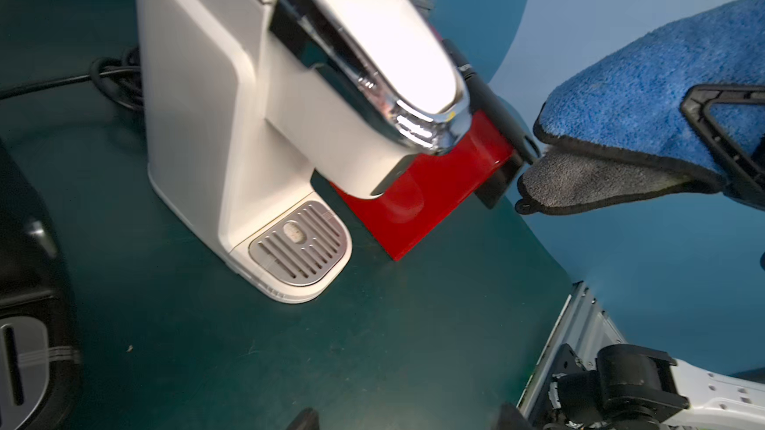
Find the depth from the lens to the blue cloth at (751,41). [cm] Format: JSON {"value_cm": 17.1}
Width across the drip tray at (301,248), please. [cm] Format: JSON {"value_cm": 8.9}
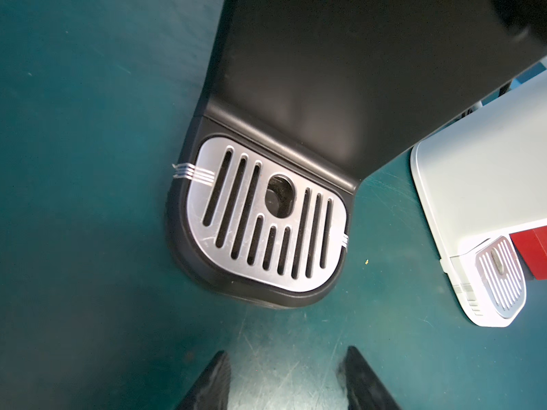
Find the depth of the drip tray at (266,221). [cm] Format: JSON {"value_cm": 13.4}
